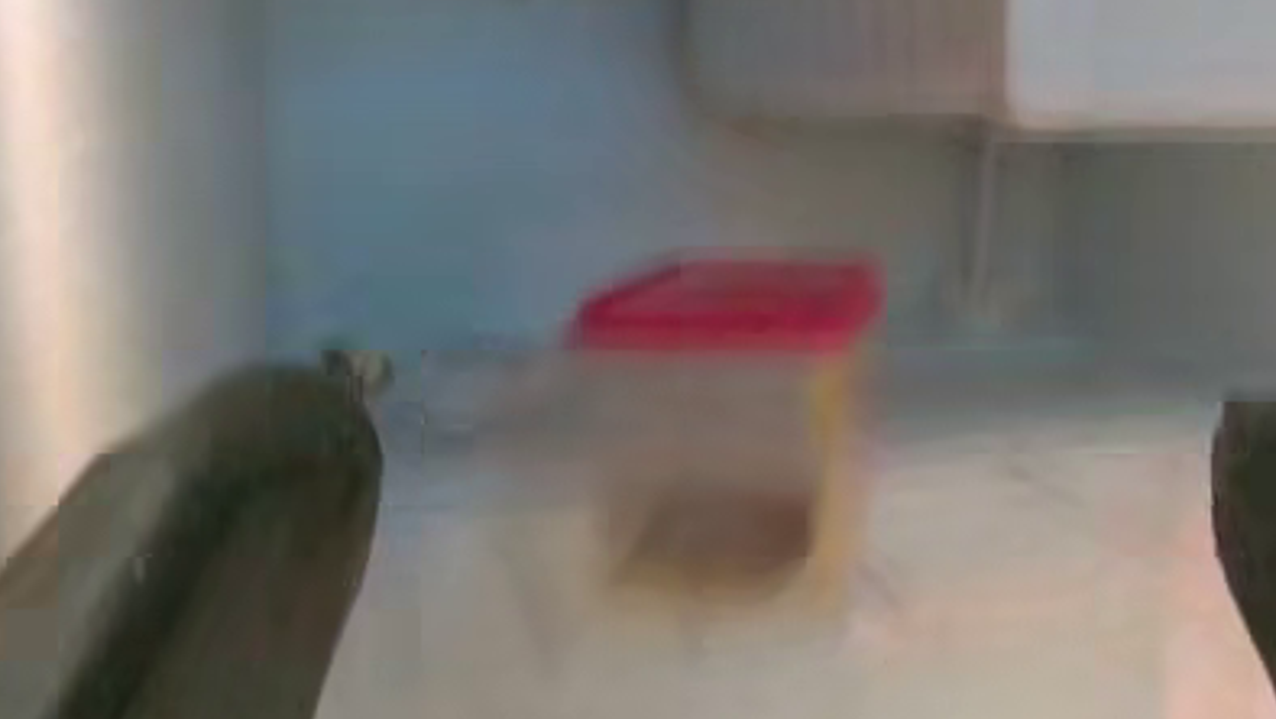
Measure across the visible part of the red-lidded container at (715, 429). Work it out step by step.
True span ~ 5.8 cm
Edge pixels: (597, 429), (863, 429)
Span in pixels = 863 - 597 = 266 px
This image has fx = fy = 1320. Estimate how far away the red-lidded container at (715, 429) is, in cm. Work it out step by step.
Distance from the camera = focal length * true span / span in pixels = 1320 * 5.8 / 266 = 28.8 cm
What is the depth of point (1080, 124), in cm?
27.3
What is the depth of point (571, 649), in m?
0.28
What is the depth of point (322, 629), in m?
0.09
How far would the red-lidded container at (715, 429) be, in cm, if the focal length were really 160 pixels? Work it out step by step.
Distance from the camera = focal length * true span / span in pixels = 160 * 5.8 / 266 = 3.5 cm
